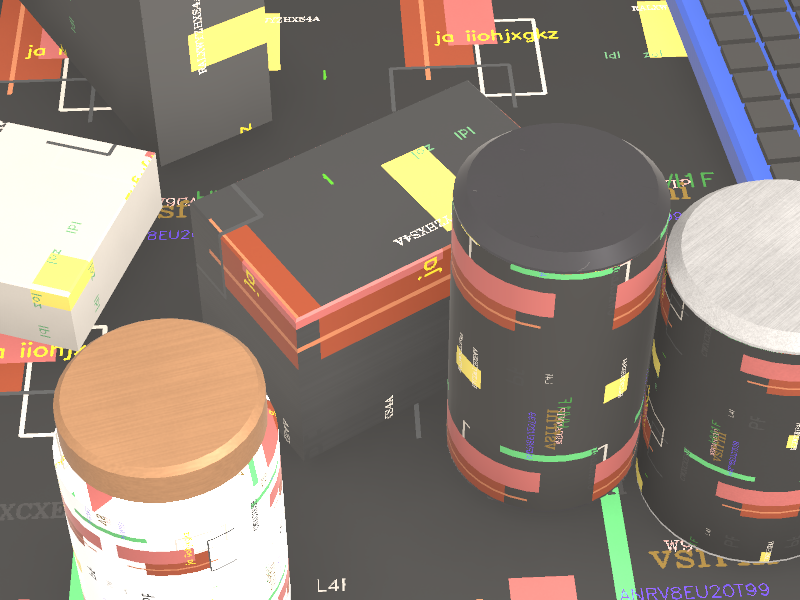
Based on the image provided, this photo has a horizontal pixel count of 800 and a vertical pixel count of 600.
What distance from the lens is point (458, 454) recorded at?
617 mm

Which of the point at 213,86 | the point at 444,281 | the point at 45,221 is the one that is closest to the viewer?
the point at 444,281

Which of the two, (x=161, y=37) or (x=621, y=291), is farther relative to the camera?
(x=161, y=37)

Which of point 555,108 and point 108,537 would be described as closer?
point 108,537

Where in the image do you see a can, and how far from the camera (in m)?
(552,312), 0.542 m

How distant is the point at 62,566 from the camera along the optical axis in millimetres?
601

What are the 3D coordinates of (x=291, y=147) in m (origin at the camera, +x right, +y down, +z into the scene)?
(-0.045, -0.063, 0.747)

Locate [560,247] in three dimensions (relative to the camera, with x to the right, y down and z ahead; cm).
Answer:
(4.7, -1.5, 53.1)

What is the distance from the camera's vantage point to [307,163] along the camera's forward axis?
63.2 cm

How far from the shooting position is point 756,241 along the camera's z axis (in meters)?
0.550

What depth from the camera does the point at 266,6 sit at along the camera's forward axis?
814mm

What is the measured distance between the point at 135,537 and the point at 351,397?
0.133 metres

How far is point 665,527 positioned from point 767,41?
0.254 metres

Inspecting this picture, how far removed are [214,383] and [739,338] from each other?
0.498 ft

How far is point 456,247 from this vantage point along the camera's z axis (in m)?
0.556

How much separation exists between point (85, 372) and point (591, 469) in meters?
0.177

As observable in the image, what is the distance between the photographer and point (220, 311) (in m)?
0.640

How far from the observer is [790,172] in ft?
2.331

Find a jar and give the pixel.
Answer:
[171,467]
